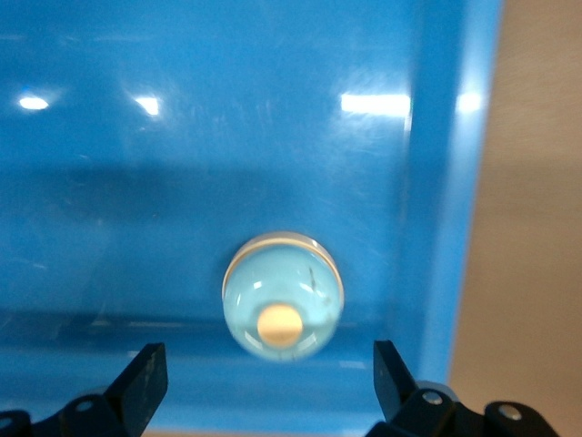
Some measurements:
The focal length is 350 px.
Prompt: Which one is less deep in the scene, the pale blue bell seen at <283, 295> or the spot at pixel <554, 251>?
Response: The pale blue bell seen at <283, 295>, it seems.

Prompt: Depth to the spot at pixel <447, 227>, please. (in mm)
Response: I'd say 164 mm.

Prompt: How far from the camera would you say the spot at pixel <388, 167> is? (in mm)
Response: The camera is 186 mm from the spot at pixel <388, 167>.

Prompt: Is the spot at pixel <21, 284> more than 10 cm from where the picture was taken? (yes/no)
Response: yes

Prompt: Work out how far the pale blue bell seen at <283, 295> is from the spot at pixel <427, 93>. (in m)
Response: That's roughly 0.117 m.

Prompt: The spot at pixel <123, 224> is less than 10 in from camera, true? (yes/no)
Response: yes

